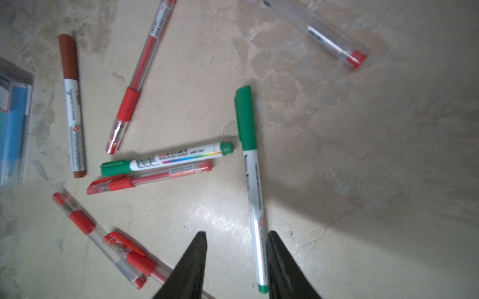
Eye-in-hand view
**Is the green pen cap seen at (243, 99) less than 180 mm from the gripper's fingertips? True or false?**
True

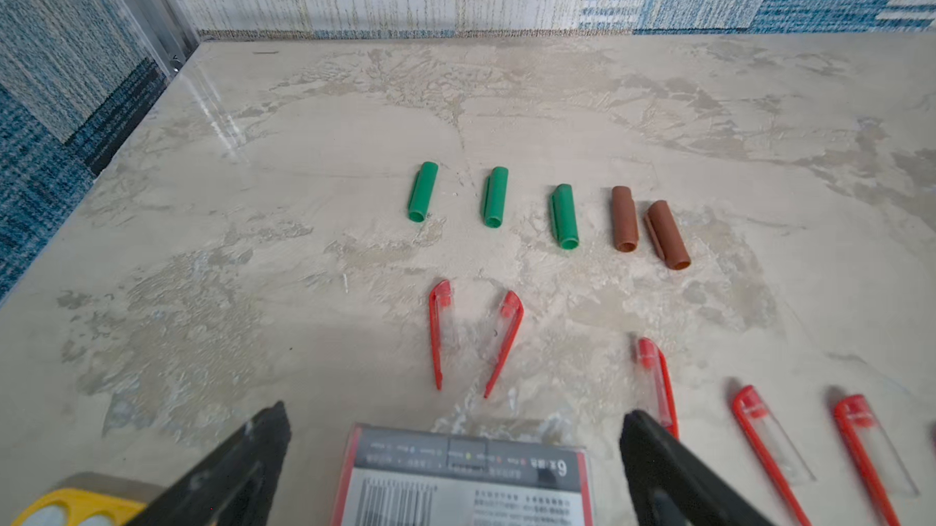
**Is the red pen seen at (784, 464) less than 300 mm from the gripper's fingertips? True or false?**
True

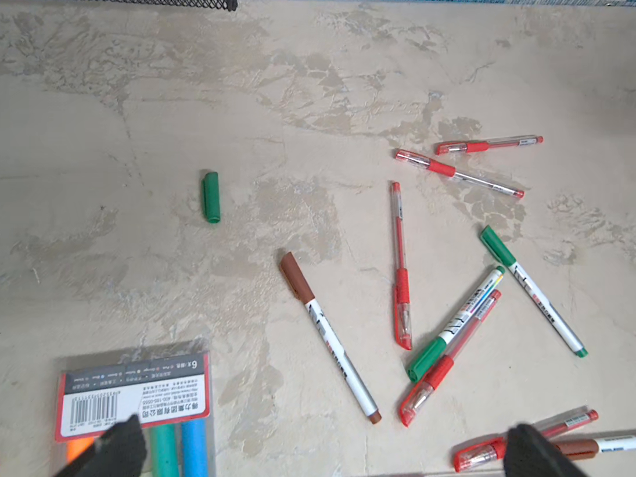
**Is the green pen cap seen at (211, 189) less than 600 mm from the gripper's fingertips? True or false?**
True

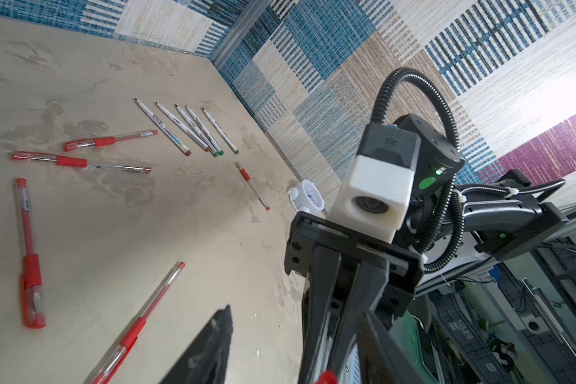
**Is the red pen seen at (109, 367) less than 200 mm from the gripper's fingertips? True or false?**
False

